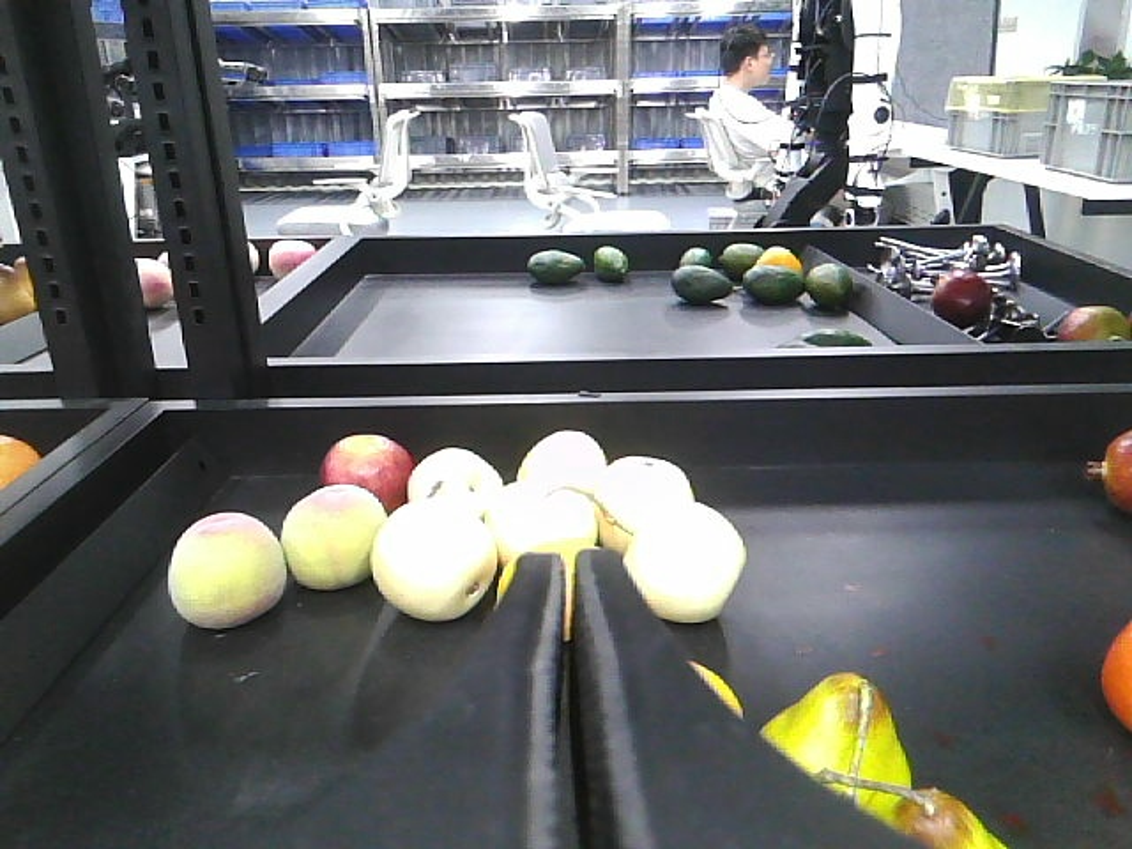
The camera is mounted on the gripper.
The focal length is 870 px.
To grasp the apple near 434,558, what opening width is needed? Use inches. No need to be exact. 3in, roughly.
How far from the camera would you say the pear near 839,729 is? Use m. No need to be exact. Maybe 0.40m.
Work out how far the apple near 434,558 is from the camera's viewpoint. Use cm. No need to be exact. About 58cm.
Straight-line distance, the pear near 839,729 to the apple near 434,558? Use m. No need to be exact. Just about 0.28m.
